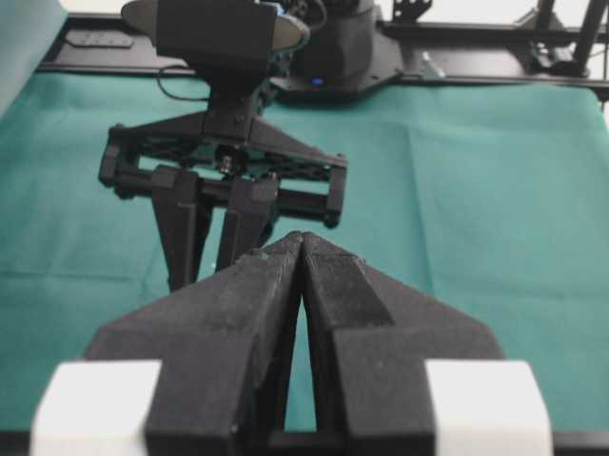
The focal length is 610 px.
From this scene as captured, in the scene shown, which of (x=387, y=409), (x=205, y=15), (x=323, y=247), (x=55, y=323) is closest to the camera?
(x=387, y=409)

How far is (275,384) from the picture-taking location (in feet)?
0.264

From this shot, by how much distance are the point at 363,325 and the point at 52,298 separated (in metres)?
0.447

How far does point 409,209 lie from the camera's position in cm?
55.2

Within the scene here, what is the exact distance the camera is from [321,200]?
32.6 centimetres

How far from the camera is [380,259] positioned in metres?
0.502

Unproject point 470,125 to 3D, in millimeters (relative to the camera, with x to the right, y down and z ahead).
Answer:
(195, -108, 667)

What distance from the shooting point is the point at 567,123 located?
671 mm

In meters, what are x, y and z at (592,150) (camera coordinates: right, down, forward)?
(0.313, -0.077, 0.632)

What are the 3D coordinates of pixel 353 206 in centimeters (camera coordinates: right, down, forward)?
(5.5, -1.6, 55.4)

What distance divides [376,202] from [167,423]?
52.0 centimetres

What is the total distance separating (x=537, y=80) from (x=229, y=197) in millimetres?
573

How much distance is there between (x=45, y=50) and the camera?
748 mm

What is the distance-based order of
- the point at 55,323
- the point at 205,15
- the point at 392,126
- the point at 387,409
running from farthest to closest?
the point at 392,126, the point at 55,323, the point at 205,15, the point at 387,409

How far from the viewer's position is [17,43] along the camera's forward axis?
0.693m

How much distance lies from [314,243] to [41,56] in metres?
0.733

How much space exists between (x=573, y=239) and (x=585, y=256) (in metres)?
0.020

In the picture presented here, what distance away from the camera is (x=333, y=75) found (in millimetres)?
703

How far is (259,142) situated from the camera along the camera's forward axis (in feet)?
1.034

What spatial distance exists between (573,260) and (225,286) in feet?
1.624

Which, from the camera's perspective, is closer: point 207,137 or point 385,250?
point 207,137

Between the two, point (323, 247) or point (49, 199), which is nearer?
point (323, 247)
